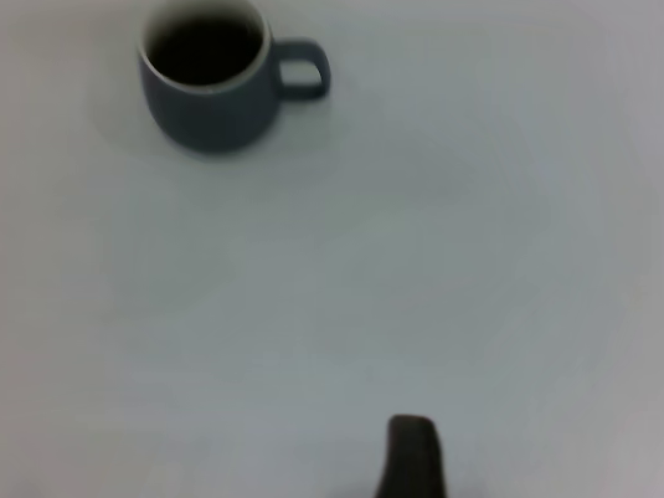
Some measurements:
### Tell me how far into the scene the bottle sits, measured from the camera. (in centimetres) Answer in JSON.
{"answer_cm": null}

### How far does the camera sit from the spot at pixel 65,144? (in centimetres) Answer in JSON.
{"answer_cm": 53.1}

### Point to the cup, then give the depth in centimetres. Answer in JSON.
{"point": [207, 101], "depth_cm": 46.9}

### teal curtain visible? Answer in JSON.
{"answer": false}

